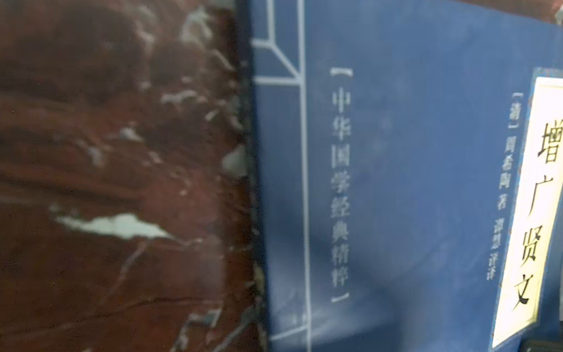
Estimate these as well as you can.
Depth reading at point (397, 334)? Tell me briefly. Maybe 9.7 centimeters.
Checking: how far is point (530, 233) from my camera right now? Tell me briefly. I'd estimate 11.6 centimeters.
Who is nearer to the camera, point (96, 259) or point (547, 296)? Tell me briefly. Point (96, 259).
What is the depth value of point (189, 84)? Tell me briefly. Looks like 7.8 centimeters.
Please tell me the depth of point (162, 31) as seen from the camera. Tell me briefly. Looks like 7.5 centimeters.
Say the depth of point (369, 311). Tell me briefly. I'd estimate 9.1 centimeters.
